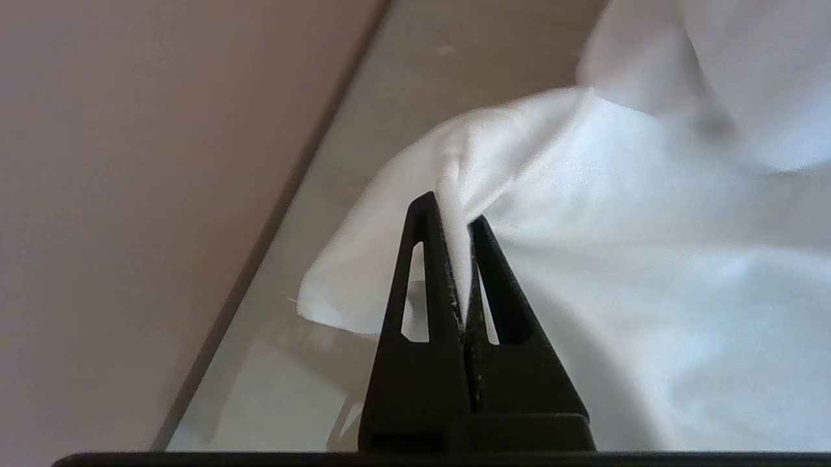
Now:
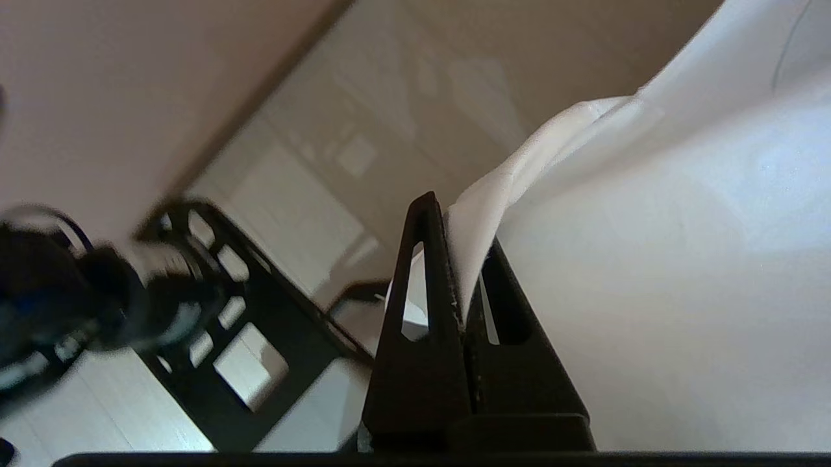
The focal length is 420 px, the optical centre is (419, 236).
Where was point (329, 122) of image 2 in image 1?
[284, 316]
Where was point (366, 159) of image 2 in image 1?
[322, 340]
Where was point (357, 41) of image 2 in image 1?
[290, 243]
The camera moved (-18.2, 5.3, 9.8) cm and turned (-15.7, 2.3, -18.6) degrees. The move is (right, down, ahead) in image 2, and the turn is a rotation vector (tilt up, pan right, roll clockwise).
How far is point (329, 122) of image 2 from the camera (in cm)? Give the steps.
Match in image 1: (284, 316)
Lens distortion: small
With the camera's turn undone = (284, 316) rotated by (15.7, -2.3, 18.6) degrees = (265, 152)
Disparity in x = 265 - 329 = -64 px
Pixels from centre = 265 - 419 = -154 px
Depth = (focal length · move right - pixels from centre · move ahead) / disparity = (420 · (-18.2) - (-154) · 9.8) / (-64) = (-7644 - (-1509.2)) / (-64) = -6134.8 / (-64) = 95.9 cm
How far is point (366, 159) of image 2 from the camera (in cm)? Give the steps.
Match in image 1: (322, 340)
Lens distortion: small
With the camera's turn undone = (322, 340) rotated by (15.7, -2.3, 18.6) degrees = (297, 187)
Disparity in x = 297 - 366 = -69 px
Pixels from centre = 297 - 419 = -122 px
Depth = (focal length · move right - pixels from centre · move ahead) / disparity = (420 · (-18.2) - (-122) · 9.8) / (-69) = (-7644 - (-1195.6)) / (-69) = -6448.4 / (-69) = 93.5 cm
